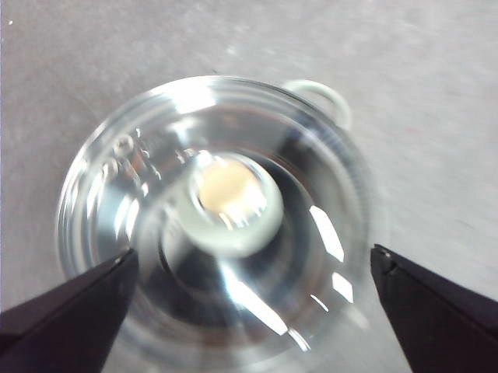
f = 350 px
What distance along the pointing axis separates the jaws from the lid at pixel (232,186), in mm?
92 mm.
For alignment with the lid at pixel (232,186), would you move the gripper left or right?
Left.
